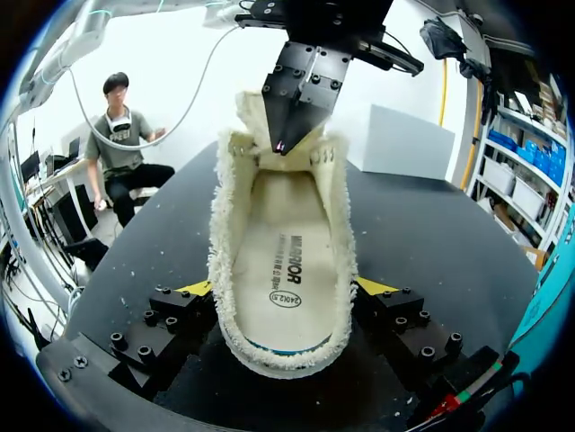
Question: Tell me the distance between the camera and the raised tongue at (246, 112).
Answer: roughly 15.9 centimeters

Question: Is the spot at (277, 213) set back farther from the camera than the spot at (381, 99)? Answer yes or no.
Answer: no

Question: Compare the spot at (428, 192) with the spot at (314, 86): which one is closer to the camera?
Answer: the spot at (314, 86)

